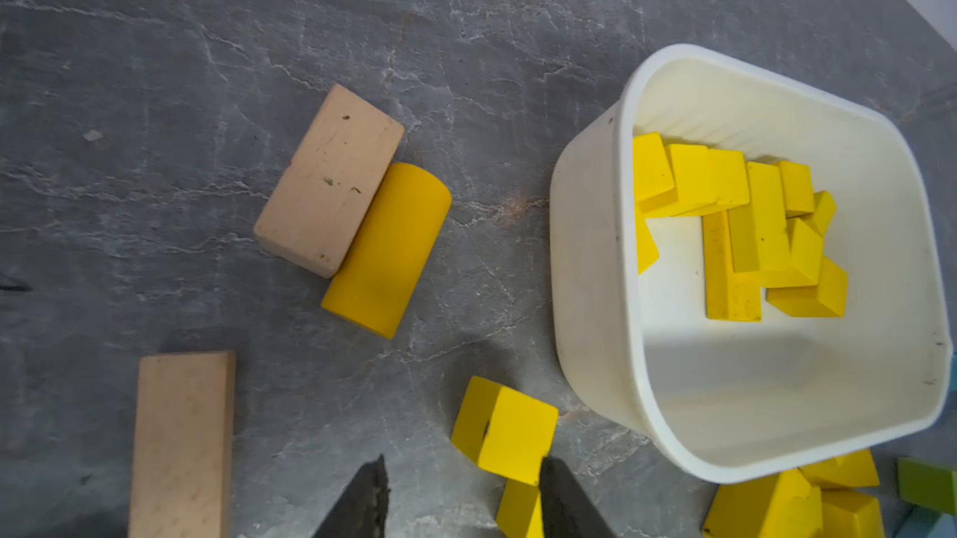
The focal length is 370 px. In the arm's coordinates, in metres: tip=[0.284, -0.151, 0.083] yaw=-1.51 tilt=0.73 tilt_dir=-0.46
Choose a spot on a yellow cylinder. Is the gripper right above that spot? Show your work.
Yellow cylinder: pixel (375, 281)
Where the gripper would land: (390, 423)
Gap right in the picture ~ -0.013 m
Gap up in the picture ~ 0.053 m
Picture right, in the arm's axes = (cos(yaw), sin(yaw)) = (cos(-1.51), sin(-1.51)) = (0.061, -0.998)
Picture up, in the arm's axes = (-sin(yaw), cos(yaw)) = (0.998, 0.061)
Move = gap right * picture right + gap up * picture up = -0.013 * (0.061, -0.998) + 0.053 * (0.998, 0.061) = (0.052, 0.016) m
New position = tip + move = (0.284, -0.151) + (0.052, 0.016) = (0.336, -0.135) m
Length of the move = sqrt(0.052**2 + 0.016**2) = 0.054 m
Lined up (within 0.02 m)? 0.054 >= 0.02, so no
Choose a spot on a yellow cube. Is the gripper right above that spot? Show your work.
Yellow cube: pixel (504, 425)
Where the gripper would land: (390, 423)
Gap right in the picture ~ 0.037 m
Gap up in the picture ~ 0.002 m
Picture right, in the arm's axes = (cos(yaw), sin(yaw)) = (cos(-1.51), sin(-1.51)) = (0.061, -0.998)
Picture up, in the arm's axes = (-sin(yaw), cos(yaw)) = (0.998, 0.061)
Move = gap right * picture right + gap up * picture up = 0.037 * (0.061, -0.998) + 0.002 * (0.998, 0.061) = (0.004, -0.037) m
New position = tip + move = (0.284, -0.151) + (0.004, -0.037) = (0.288, -0.188) m
Length of the move = sqrt(0.004**2 + (-0.037)**2) = 0.037 m
Lined up (within 0.02 m)? 0.037 >= 0.02, so no
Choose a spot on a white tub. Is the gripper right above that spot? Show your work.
White tub: pixel (750, 400)
Where the gripper would land: (390, 423)
Gap right in the picture ~ 0.215 m
Gap up in the picture ~ -0.004 m
Picture right, in the arm's axes = (cos(yaw), sin(yaw)) = (cos(-1.51), sin(-1.51)) = (0.061, -0.998)
Picture up, in the arm's axes = (-sin(yaw), cos(yaw)) = (0.998, 0.061)
Move = gap right * picture right + gap up * picture up = 0.215 * (0.061, -0.998) + (-0.004) * (0.998, 0.061) = (0.009, -0.215) m
New position = tip + move = (0.284, -0.151) + (0.009, -0.215) = (0.293, -0.366) m
Length of the move = sqrt(0.009**2 + (-0.215)**2) = 0.215 m
Lined up (within 0.02 m)? 0.215 >= 0.02, so no
